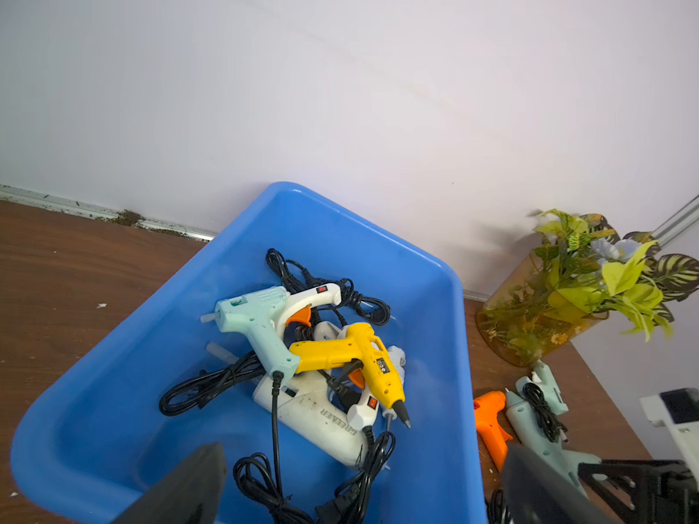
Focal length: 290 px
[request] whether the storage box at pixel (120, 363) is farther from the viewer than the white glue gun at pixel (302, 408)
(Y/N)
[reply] N
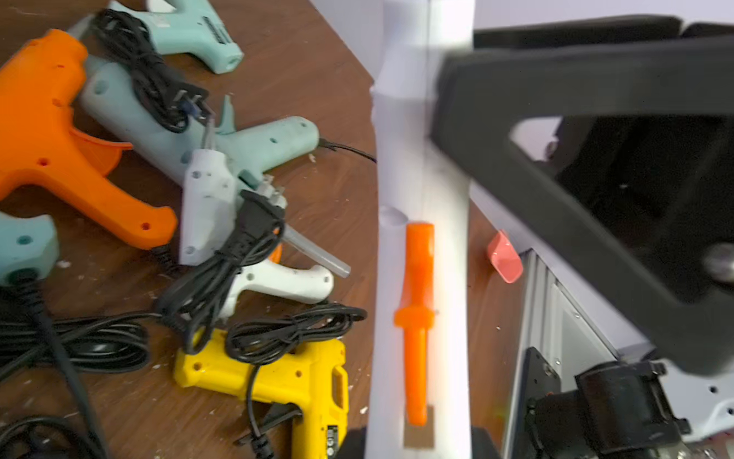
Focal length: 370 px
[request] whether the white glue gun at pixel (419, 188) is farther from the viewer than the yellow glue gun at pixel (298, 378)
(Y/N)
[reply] N
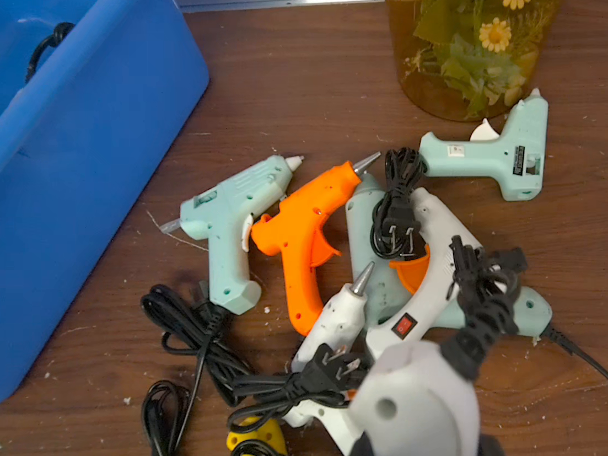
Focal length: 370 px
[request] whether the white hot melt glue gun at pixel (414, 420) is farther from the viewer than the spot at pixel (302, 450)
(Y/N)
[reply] N
